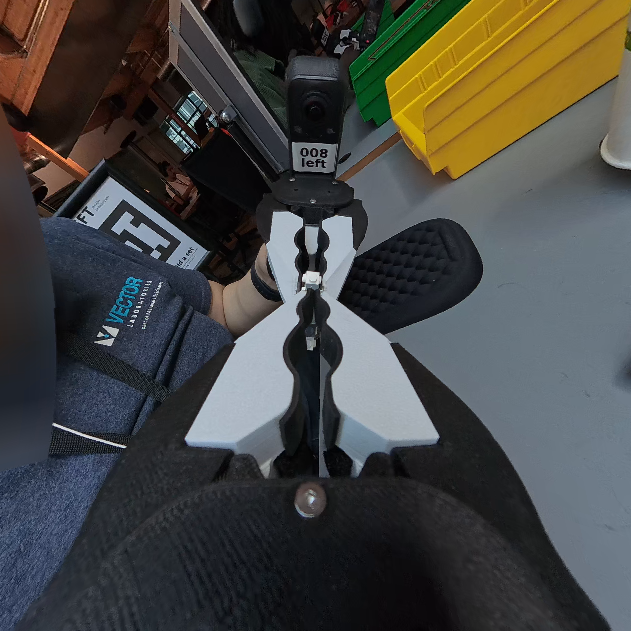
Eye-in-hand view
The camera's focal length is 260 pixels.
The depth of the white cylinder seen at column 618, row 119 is 18.9 cm.
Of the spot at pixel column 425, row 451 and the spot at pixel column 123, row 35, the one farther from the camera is the spot at pixel column 123, row 35.
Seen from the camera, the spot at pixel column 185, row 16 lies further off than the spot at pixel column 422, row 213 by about 8.4 cm.
